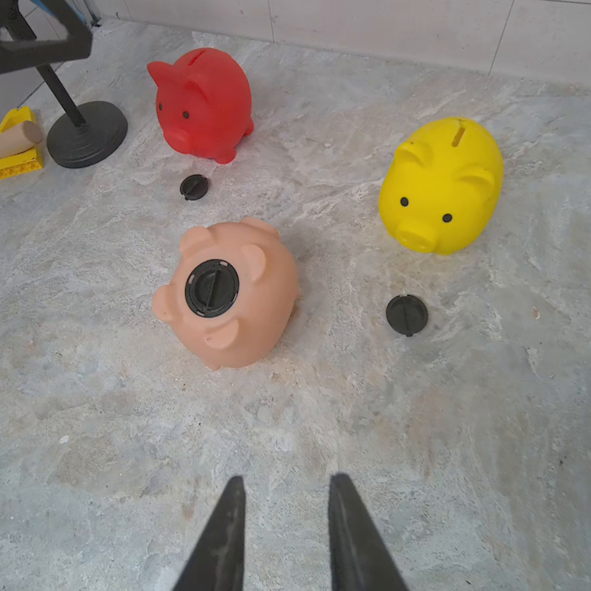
Prompt: Imagine someone sliding the yellow piggy bank near (442, 186) over to the peach-pink piggy bank near (224, 304). Right or left, in the image?
Response: Left

Prompt: Relative to the peach-pink piggy bank near (224, 304), how far left/right, up/down and forward/back is the red piggy bank near (202, 85), using the camera's directions?
Response: 4.4 cm to the left, 21.2 cm up, 11.9 cm forward

Prompt: Does the red piggy bank near (202, 85) measure wider than 6 cm? Yes or no?
Response: Yes

Prompt: Does the peach-pink piggy bank near (224, 304) measure less than 20 cm in width? Yes or no?
Response: Yes

